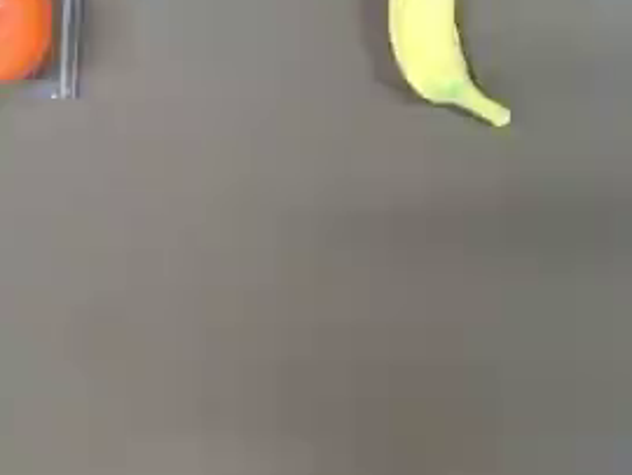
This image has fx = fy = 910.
1. Depth to the surface at (78, 310), please.
61.6 cm
2. Estimate the distance that separates the surface at (623, 300) and the surface at (78, 310).
37.6 cm
3. Tell me the distance between the camera and the surface at (85, 391).
63.0 cm
